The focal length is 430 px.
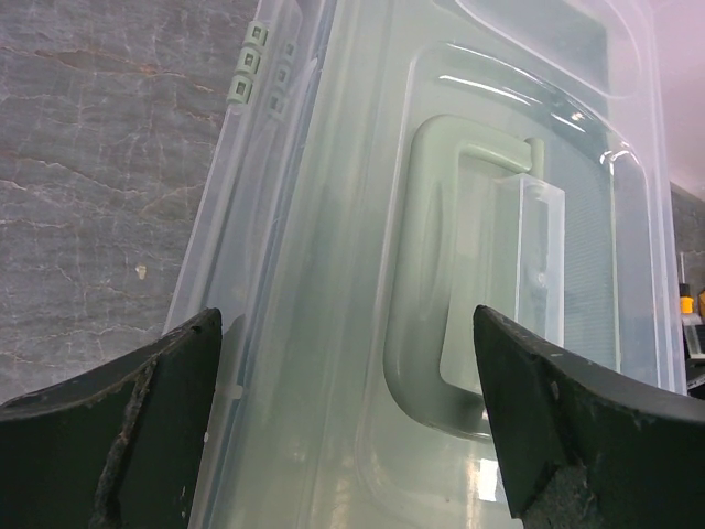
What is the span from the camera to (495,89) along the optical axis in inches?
8.15

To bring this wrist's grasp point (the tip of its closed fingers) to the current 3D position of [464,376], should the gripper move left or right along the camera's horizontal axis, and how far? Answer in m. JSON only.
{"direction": "right", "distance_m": 0.041}

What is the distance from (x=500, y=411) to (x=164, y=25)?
0.366m

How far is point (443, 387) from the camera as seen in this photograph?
14.8 centimetres

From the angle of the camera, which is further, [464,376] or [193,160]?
[193,160]

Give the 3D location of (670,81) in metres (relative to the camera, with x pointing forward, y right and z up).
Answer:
(0.480, 0.350, 0.208)

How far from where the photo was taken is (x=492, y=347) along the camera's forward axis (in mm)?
136

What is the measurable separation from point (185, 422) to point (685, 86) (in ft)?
1.996

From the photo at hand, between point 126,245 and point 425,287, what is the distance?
0.227 m

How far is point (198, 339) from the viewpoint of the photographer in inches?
4.93

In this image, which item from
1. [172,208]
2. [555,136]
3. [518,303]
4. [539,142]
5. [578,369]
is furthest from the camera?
[172,208]

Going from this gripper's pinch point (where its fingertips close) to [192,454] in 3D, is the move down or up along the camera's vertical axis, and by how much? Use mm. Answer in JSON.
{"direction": "down", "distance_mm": 33}

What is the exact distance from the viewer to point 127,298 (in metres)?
0.283

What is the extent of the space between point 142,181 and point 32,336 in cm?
12.1

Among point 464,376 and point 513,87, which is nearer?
point 464,376

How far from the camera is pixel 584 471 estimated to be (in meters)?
0.084

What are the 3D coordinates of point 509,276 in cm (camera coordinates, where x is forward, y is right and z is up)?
(17.2, 6.0, -0.4)

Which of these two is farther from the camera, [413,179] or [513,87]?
[513,87]

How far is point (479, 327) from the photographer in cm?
15.2

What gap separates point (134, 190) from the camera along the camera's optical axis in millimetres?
300

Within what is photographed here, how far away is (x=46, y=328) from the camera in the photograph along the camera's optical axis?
0.262 metres

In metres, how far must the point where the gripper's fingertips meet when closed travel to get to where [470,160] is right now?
0.086

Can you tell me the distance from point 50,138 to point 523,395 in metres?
0.326

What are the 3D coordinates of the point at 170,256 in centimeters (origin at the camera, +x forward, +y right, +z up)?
(30.0, -13.2, 0.7)

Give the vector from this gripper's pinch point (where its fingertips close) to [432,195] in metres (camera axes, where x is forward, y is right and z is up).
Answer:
(0.015, 0.030, 0.046)

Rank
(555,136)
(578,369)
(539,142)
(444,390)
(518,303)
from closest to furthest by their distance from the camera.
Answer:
(578,369) < (444,390) < (518,303) < (539,142) < (555,136)
